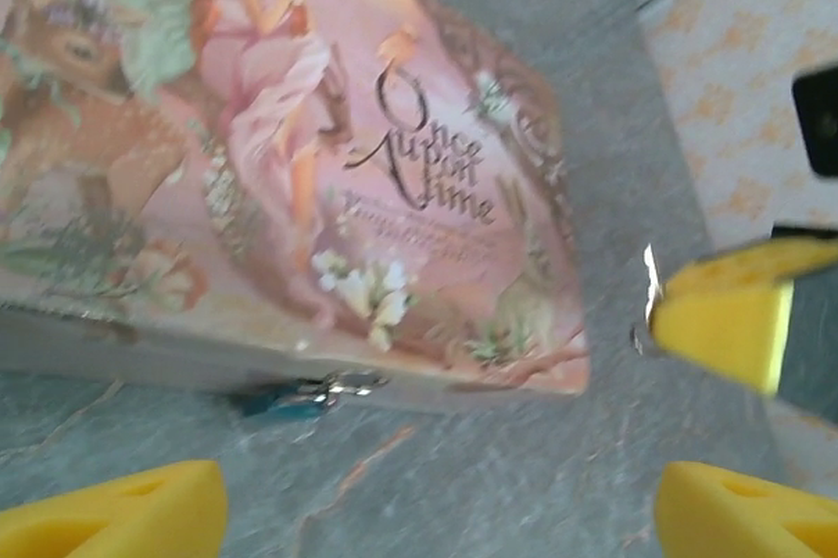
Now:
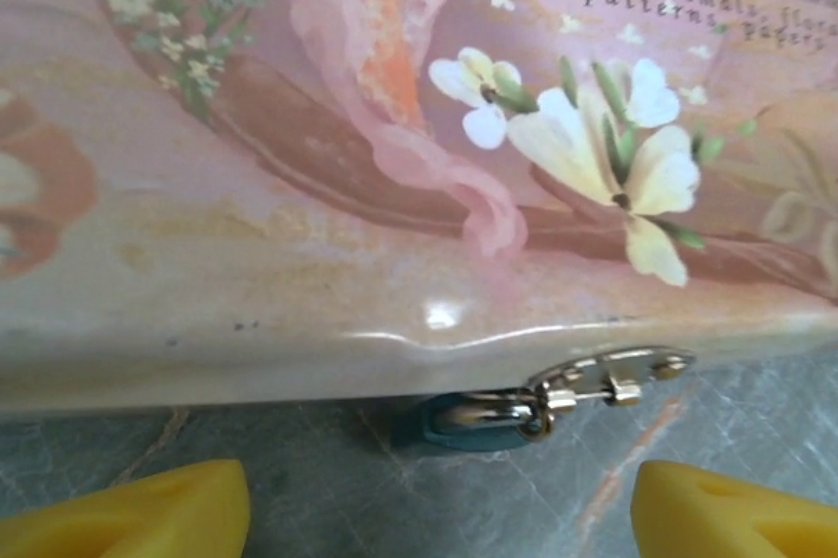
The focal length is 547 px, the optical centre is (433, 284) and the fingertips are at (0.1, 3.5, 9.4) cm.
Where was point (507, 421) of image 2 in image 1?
[312, 402]
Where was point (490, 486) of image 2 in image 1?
[291, 456]
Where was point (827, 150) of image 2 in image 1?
[464, 308]
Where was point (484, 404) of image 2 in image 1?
[303, 391]
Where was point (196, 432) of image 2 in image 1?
[124, 396]
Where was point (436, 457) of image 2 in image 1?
[263, 433]
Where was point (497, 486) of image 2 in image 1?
[295, 456]
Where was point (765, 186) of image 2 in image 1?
[431, 319]
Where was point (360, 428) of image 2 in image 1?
[221, 409]
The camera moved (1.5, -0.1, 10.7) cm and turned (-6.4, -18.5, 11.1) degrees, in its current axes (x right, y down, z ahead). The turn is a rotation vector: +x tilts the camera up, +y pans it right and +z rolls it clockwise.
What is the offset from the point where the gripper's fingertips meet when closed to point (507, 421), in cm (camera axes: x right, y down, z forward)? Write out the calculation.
Same point in image 1: (312, 402)
Lens distortion: small
With the camera's turn undone = (312, 402) rotated by (6.4, 18.5, -11.1) degrees = (509, 342)
Shift in y = 342 - 421 = -79 px
Pixels from centre = 342 - 284 = 58 px
Depth = (focal length * move down - pixels from centre * move ahead) / shift = (547 * (-0.1) - 58 * 10.7) / (-79) = (-54.7 - 620.6) / (-79) = -675.3 / (-79) = 8.5 cm
Right of the camera = (x - centre x) * depth / focal length = (507 - 433) * 8.5 / 547 = 1.1 cm
Down from the camera = (y - centre y) * depth / focal length = (421 - 284) * 8.5 / 547 = 2.1 cm
From the fingertips = (right, down, depth) - fingertips = (1.1, 2.1, 8.5) - (0.1, 3.5, 9.4) = (1.0, -1.4, -0.9) cm
Between the fingers? maybe
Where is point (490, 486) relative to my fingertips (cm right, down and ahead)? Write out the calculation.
Same point in image 1: (291, 456)
Lens distortion: small
With the camera's turn undone = (291, 456) rotated by (6.4, 18.5, -11.1) degrees = (499, 394)
Shift in y = 394 - 486 = -92 px
Pixels from centre = 394 - 284 = 110 px
Depth = (focal length * move down - pixels from centre * move ahead) / shift = (547 * (-0.1) - 110 * 10.7) / (-92) = (-54.7 - 1177) / (-92) = -1231.7 / (-92) = 13.4 cm
Right of the camera = (x - centre x) * depth / focal length = (490 - 433) * 13.4 / 547 = 1.4 cm
Down from the camera = (y - centre y) * depth / focal length = (486 - 284) * 13.4 / 547 = 4.9 cm
From the fingertips = (right, down, depth) - fingertips = (1.4, 4.9, 13.4) - (0.1, 3.5, 9.4) = (1.3, 1.4, 4.0) cm
Between the fingers? no
